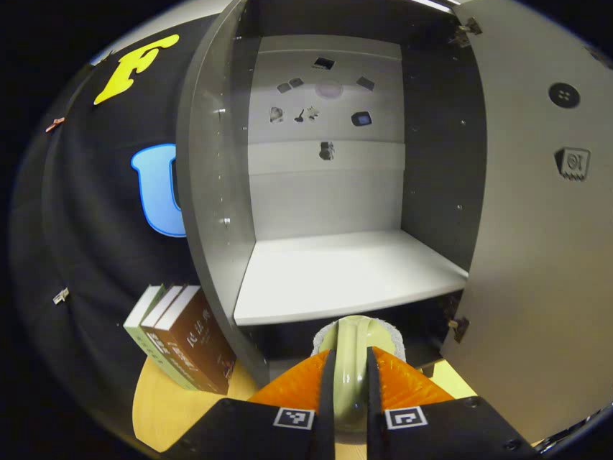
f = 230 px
Which is at less depth: point (171, 247) or point (379, 242)? -> Point (379, 242)
Length of the straight line joining point (461, 194) and point (379, 242)? -> Approx. 0.212 metres
How far is point (461, 194) from me, looking through this camera? -> Approx. 0.310 metres
How far away from the viewer does point (339, 405) sit? -> Approx. 0.080 metres
Depth of point (473, 205) from the viewer? -> Approx. 0.278 metres
please estimate depth for point (322, 212) -> Approx. 0.526 metres
